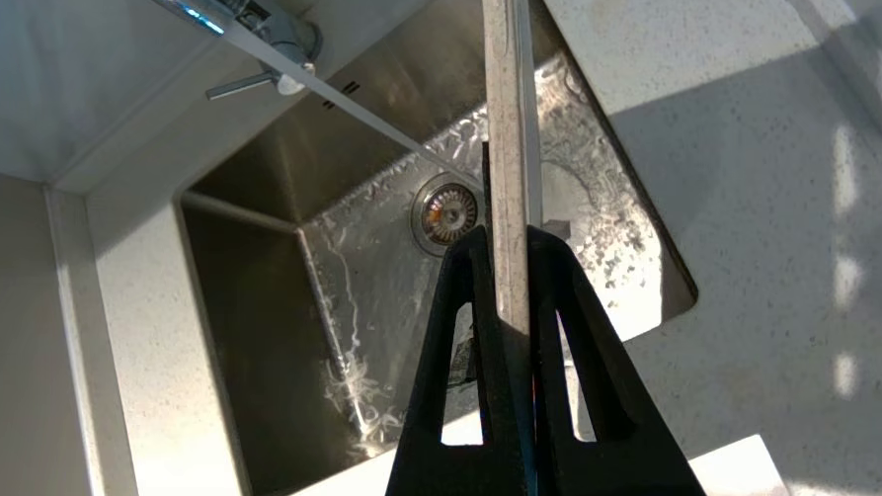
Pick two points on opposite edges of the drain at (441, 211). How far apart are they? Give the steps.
True span ≈ 10.8 cm
Edges: (415, 236), (467, 188)
Apparent span = √((467 - 415)² + (236 - 188)²) = 71 px
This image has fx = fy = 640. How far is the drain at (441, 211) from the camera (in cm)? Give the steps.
Depth = focal length · true span / apparent span = 640 · 10.8 / 71 = 97.4 cm
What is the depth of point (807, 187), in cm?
46.5
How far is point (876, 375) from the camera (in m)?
0.425
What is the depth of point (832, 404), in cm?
43.4
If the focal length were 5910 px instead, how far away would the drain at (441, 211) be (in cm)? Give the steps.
Depth = focal length · true span / apparent span = 5910 · 10.8 / 71 = 899.0 cm
